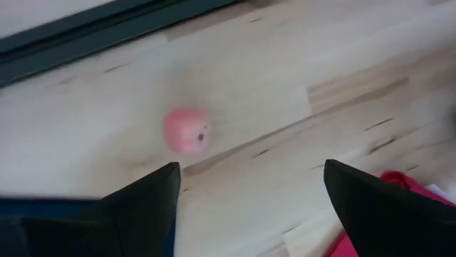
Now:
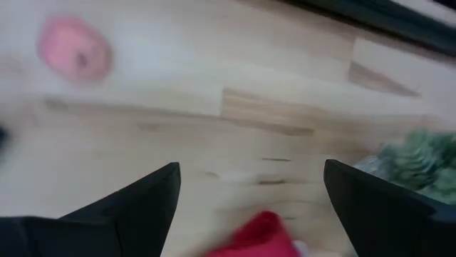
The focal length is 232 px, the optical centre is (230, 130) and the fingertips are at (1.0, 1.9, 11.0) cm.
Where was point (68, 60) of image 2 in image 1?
[193, 143]
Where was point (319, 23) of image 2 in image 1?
out of view
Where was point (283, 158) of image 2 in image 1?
[385, 119]
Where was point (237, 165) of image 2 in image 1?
[345, 145]
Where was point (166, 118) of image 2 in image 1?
[270, 139]
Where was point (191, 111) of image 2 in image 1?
[287, 123]
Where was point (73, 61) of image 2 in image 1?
[196, 142]
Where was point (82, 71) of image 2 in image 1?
[203, 144]
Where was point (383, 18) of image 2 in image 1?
out of view
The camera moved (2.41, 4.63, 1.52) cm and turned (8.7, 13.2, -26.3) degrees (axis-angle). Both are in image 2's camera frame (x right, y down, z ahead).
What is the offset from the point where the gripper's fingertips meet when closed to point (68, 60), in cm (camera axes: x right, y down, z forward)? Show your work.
In image 1: (193, 143)
Lens distortion: small
Corrected for the turn = (193, 143) rotated by (-8.7, -13.2, 26.3) degrees = (125, 148)
Disparity in y = 148 - 60 = 88 px
Pixels from centre = 148 - 130 = 18 px
Depth = (focal length * move down - pixels from centre * move ahead) / disparity = (232 * 4.63 - 18 * 1.52) / 88 = (1074.16 - 27.36) / 88 = 1046.8 / 88 = 11.9 cm
Right of the camera: about -8.5 cm
Down from the camera: about -3.6 cm
Offset = (right, down, depth) - fingertips = (-8.5, -3.6, 11.9) - (1.0, 1.9, 11.0) = (-9.5, -5.5, 0.9) cm
Between the fingers? no
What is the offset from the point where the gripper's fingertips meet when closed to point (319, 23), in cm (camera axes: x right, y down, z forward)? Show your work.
In image 1: out of view, so can't triangulate
Estimated depth: about 19.0 cm
Right of the camera = (x - centre x) * depth / focal length = (319 - 230) * 19.0 / 232 = 7.3 cm
Down from the camera = (y - centre y) * depth / focal length = (23 - 130) * 19.0 / 232 = -8.8 cm
Offset = (right, down, depth) - fingertips = (7.3, -8.8, 19.0) - (1.0, 1.9, 11.0) = (6.3, -10.7, 8.0) cm
Between the fingers? no
